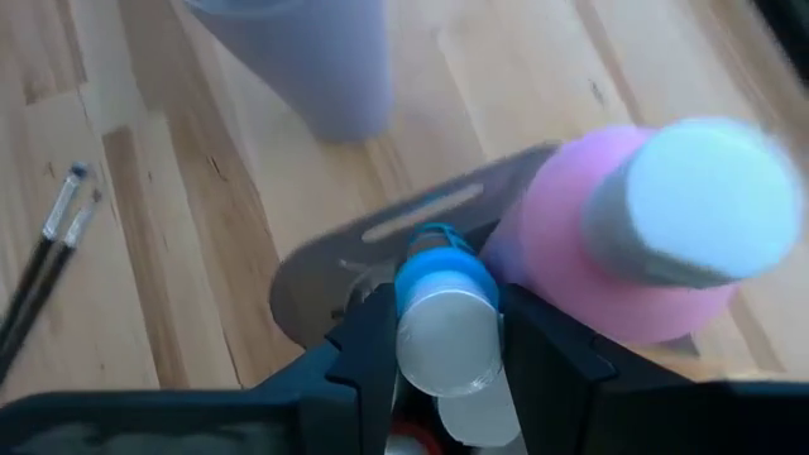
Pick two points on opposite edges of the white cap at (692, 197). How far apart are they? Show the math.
Physical span ≈ 2.8 cm
Edges: (692, 120), (692, 287)
Apparent span = 287 − 120 = 167 px
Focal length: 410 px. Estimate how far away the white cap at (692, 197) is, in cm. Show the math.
Distance = focal length × physical span / apparent span = 410 × 2.8 / 167 = 6.9 cm
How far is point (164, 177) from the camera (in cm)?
25.2
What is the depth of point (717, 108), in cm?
23.4
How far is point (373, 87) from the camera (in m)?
0.20
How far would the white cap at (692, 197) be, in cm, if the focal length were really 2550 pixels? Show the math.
Distance = focal length × physical span / apparent span = 2550 × 2.8 / 167 = 42.8 cm
